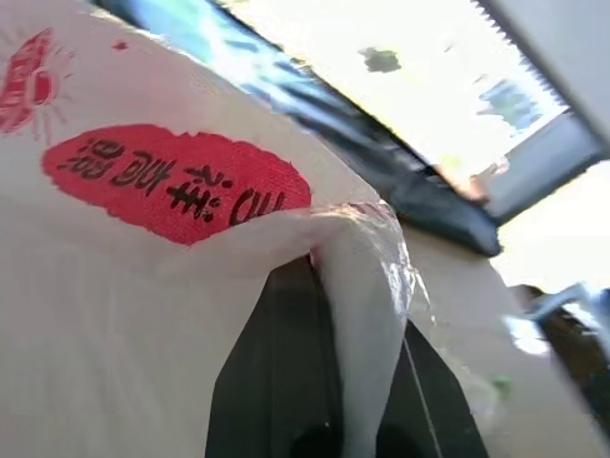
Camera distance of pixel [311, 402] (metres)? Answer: 0.06
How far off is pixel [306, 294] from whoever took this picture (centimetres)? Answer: 7
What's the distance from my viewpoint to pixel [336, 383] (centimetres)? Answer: 6
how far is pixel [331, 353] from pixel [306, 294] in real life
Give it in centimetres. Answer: 1
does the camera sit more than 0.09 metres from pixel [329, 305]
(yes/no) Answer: No
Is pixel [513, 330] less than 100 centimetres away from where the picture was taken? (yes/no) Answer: Yes
